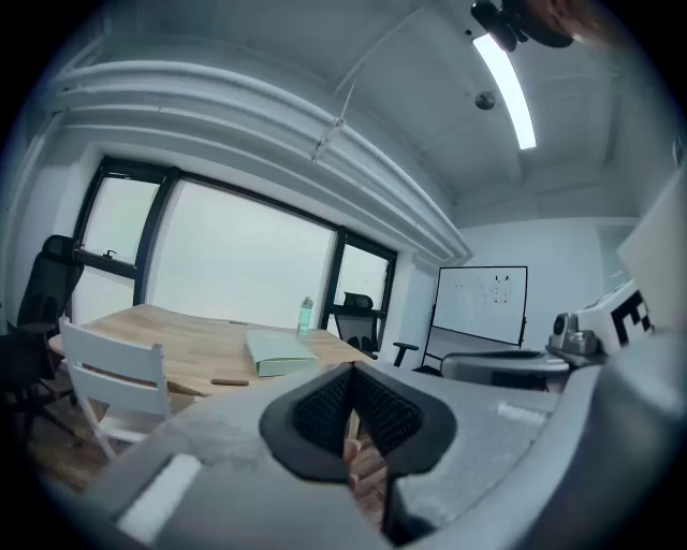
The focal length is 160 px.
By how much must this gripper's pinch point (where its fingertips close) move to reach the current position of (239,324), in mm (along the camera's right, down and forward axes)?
(-703, 252, 808)

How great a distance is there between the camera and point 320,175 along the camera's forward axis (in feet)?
4.07

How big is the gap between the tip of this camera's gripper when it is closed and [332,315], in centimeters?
160.2

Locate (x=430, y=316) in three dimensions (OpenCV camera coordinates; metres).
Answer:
(1.309, 0.599, 2.322)

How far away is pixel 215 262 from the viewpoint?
1.12 metres

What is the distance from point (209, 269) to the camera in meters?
1.09

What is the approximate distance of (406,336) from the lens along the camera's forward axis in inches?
77.58

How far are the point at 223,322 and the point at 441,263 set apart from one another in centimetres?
292.7

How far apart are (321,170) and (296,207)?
1.402 feet

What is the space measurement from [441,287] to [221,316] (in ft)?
8.64

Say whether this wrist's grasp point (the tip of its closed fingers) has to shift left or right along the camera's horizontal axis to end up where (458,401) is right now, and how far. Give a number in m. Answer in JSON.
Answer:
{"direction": "right", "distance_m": 0.042}

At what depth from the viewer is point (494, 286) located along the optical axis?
1558 mm

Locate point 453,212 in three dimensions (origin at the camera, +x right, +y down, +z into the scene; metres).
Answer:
(1.941, -1.203, 2.518)

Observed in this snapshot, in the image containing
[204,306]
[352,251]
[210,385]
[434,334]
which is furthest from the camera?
[434,334]

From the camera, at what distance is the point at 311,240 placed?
62.52 inches

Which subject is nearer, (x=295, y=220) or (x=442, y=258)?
(x=295, y=220)

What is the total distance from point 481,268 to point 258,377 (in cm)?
243.2

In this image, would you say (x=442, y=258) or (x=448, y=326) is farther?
(x=442, y=258)

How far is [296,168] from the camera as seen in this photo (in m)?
1.14

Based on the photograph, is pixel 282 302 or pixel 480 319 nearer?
pixel 282 302

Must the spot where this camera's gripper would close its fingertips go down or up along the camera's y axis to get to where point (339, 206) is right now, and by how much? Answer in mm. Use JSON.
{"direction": "up", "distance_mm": 693}

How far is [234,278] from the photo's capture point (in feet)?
3.97

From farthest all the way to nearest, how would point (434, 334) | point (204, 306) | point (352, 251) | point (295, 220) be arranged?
point (434, 334)
point (352, 251)
point (295, 220)
point (204, 306)

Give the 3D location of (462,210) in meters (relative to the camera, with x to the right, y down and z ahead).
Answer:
(2.038, -1.207, 2.386)

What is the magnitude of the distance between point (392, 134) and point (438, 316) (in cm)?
259.4

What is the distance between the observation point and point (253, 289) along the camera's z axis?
1300 millimetres

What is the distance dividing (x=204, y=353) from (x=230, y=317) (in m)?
0.85
